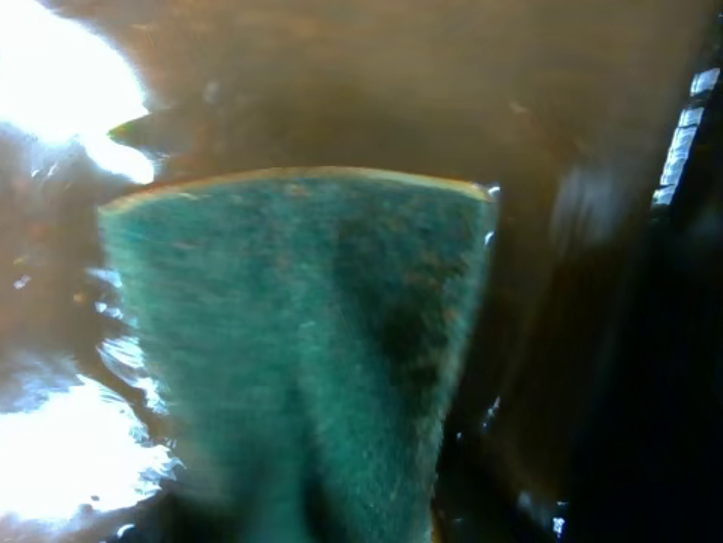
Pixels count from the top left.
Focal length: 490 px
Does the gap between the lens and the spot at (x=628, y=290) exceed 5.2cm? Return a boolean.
True
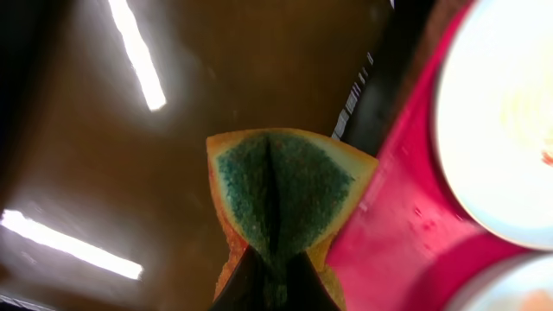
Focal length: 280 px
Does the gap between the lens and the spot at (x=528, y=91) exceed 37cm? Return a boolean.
False
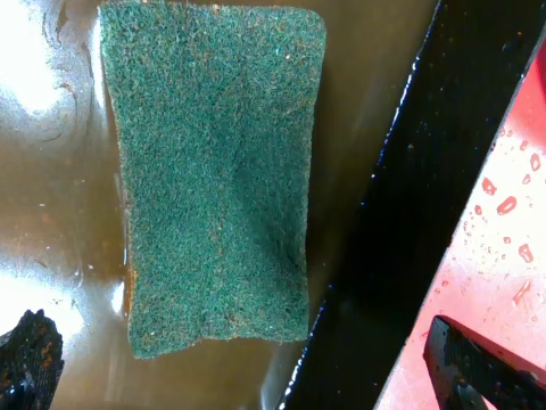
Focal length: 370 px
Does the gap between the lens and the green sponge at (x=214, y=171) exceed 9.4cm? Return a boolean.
True
